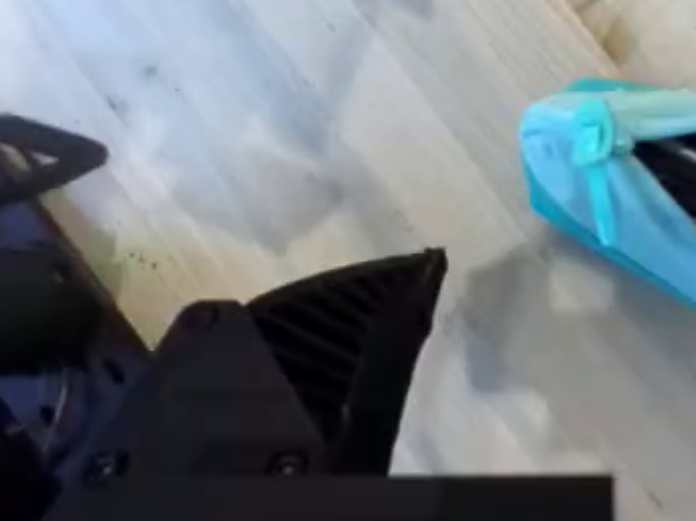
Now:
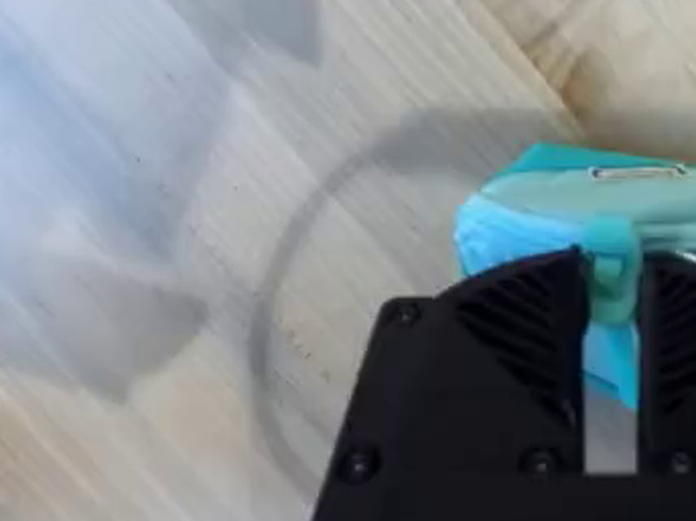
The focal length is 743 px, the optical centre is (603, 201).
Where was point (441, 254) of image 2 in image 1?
[509, 158]
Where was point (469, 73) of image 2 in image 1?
[536, 28]
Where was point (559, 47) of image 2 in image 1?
[602, 10]
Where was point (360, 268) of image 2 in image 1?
[451, 167]
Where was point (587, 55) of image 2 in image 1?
[623, 16]
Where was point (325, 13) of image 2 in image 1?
out of view
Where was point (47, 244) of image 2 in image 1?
[242, 139]
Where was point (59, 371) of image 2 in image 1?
[241, 230]
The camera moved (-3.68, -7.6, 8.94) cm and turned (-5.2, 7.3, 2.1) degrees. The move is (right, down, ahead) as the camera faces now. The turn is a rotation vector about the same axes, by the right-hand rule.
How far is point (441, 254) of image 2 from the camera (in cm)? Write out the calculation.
Same point in image 1: (509, 158)
Lens distortion: small
With the camera's turn undone = (509, 158) rotated by (5.2, -7.3, -2.1) degrees = (406, 93)
Shift in y = 93 - 254 = -161 px
Pixels from centre = 93 - 201 = -108 px
Depth = (focal length × move down - pixels from centre × move ahead) / shift = (743 × (-7.6) - (-108) × 8.94) / (-161) = (-5646.8 - (-965.52)) / (-161) = -4681.28 / (-161) = 29.1 cm
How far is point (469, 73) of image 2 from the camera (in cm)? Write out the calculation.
Same point in image 1: (536, 28)
Lens distortion: small
With the camera's turn undone = (536, 28) rotated by (5.2, -7.3, -2.1) degrees = (428, -45)
Shift in y = -45 - 73 = -118 px
Pixels from centre = -45 - 201 = -246 px
Depth = (focal length × move down - pixels from centre × move ahead) / shift = (743 × (-7.6) - (-246) × 8.94) / (-118) = (-5646.8 - (-2199.24)) / (-118) = -3447.56 / (-118) = 29.2 cm
